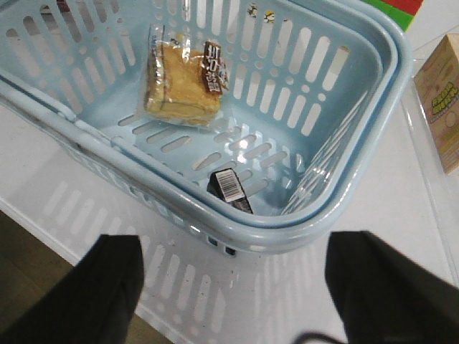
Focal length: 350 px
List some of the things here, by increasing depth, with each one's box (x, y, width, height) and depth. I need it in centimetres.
black package with barcode: [207, 168, 46, 46]; 34.5 cm
light blue plastic basket: [0, 0, 411, 255]; 36.0 cm
packaged bread snack: [143, 27, 84, 99]; 39.8 cm
clear plastic tray: [402, 34, 57, 251]; 43.3 cm
brown cardboard box: [415, 34, 44, 140]; 45.6 cm

